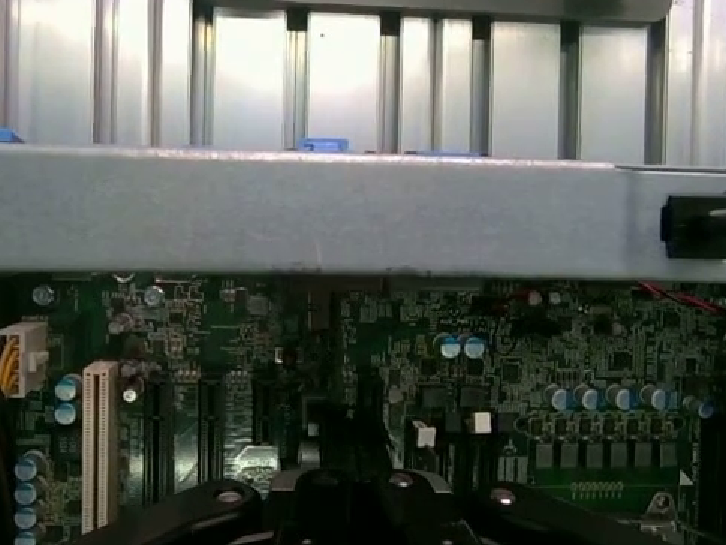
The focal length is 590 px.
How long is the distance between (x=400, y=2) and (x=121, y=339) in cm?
17.7

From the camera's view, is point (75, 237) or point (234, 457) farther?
point (234, 457)

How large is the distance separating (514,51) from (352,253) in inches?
8.32

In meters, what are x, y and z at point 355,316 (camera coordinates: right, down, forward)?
(-0.003, 0.017, 0.233)

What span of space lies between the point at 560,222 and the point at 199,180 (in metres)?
0.050

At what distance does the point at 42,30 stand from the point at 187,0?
0.199 ft

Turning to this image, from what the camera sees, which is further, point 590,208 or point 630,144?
point 630,144

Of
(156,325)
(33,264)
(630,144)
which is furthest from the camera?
(630,144)

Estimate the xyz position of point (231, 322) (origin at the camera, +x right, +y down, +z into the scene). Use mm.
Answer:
(-51, 19, 226)

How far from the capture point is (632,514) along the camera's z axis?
0.252 m

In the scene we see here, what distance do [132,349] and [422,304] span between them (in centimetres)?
11.4

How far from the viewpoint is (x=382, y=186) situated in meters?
0.080

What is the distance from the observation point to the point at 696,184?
0.288 ft

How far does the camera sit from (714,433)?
0.836 ft

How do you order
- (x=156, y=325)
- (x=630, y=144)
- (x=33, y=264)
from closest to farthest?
(x=33, y=264)
(x=156, y=325)
(x=630, y=144)

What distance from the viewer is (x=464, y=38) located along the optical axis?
25.4 cm

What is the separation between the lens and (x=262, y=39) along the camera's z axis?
0.788ft

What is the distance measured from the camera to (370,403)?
234mm

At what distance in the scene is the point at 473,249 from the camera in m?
0.083

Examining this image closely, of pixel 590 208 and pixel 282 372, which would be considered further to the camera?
pixel 282 372

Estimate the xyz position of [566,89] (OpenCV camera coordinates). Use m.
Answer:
(0.090, -0.081, 0.263)

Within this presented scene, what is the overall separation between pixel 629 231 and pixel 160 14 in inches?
8.51

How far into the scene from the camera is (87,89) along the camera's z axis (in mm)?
231
